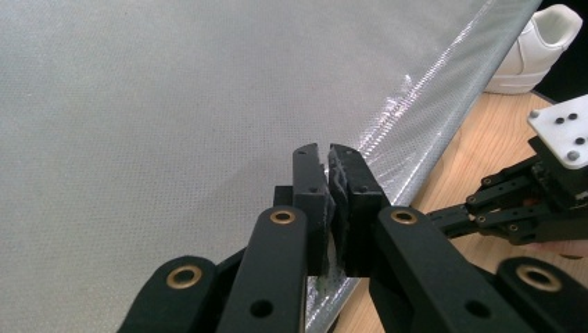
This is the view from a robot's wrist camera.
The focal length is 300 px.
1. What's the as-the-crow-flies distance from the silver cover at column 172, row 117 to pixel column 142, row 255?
2.8 in
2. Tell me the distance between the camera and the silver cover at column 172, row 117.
6.1 in
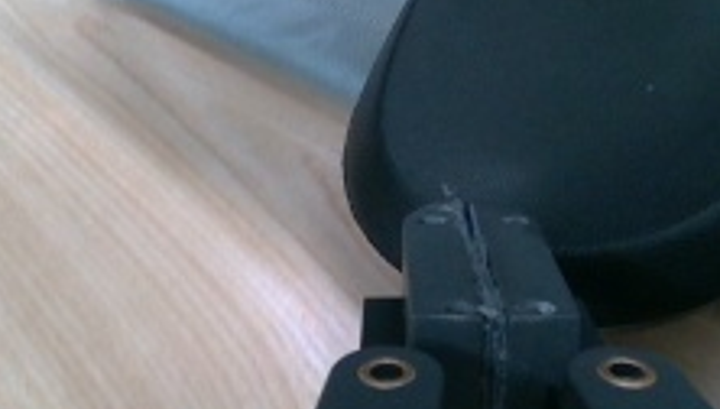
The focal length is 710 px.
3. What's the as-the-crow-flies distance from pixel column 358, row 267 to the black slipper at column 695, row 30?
3.3 in
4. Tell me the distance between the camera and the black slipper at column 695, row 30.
4.3 in
